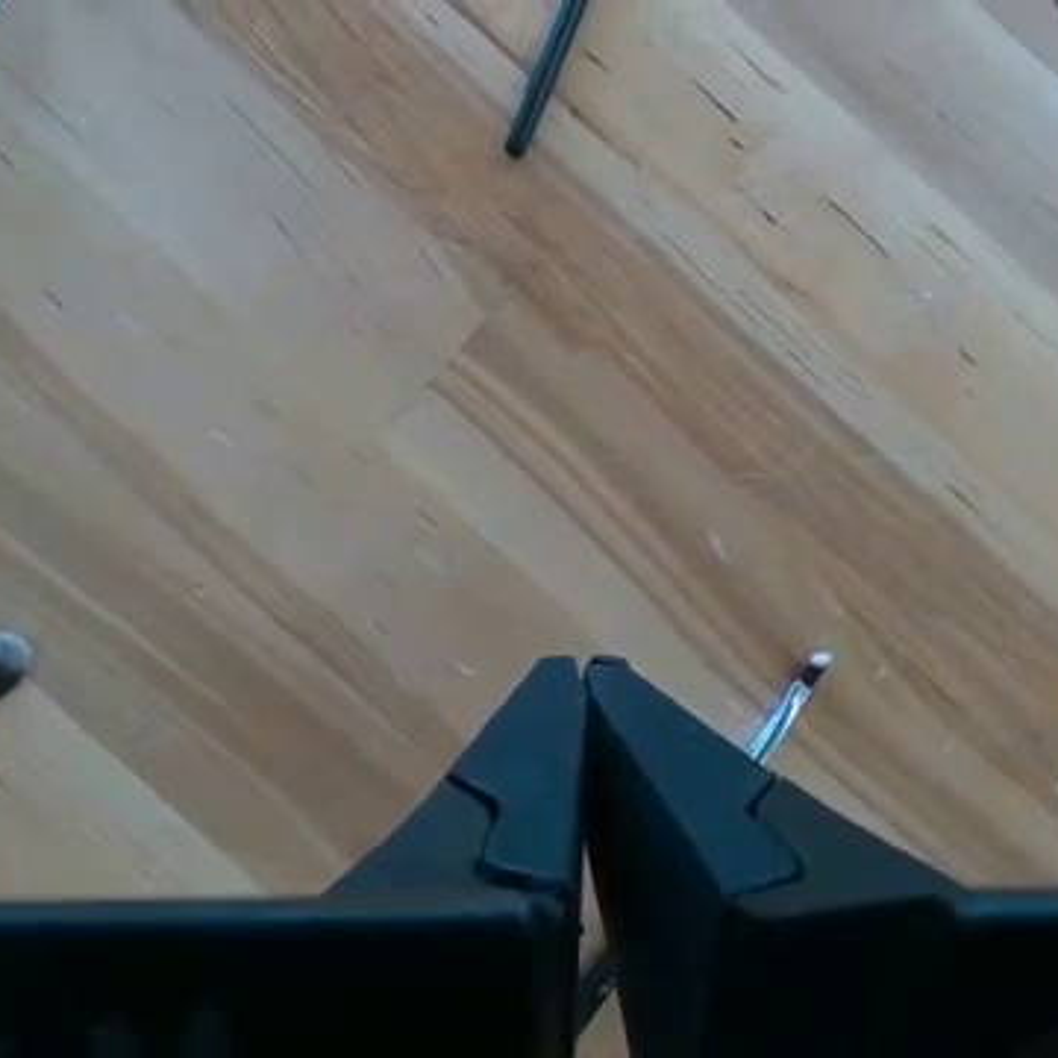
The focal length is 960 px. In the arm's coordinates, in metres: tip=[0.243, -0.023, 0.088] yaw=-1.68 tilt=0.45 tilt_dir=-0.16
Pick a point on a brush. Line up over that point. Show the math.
Brush: pixel (789, 706)
Going straight down, the gripper lands at: (539, 655)
Offset right in the image: about 0.057 m
Offset up in the image: about -0.012 m
Image right, in the arm's axes = (cos(yaw), sin(yaw)) = (cos(-1.68), sin(-1.68)) = (-0.109, -0.994)
Image up, in the arm's axes = (-sin(yaw), cos(yaw)) = (0.994, -0.109)
Move = offset right * image right + offset up * image up = 0.057 * (-0.109, -0.994) + (-0.012) * (0.994, -0.109) = (-0.018, -0.055) m
Goal = tip + move = (0.243, -0.023) + (-0.018, -0.055) = (0.225, -0.078) m
Distance to move = sqrt((-0.018)^2 + (-0.055)^2) = 0.058 m
Lined up to begin with (within 0.02 m)? 0.058 >= 0.02, so no
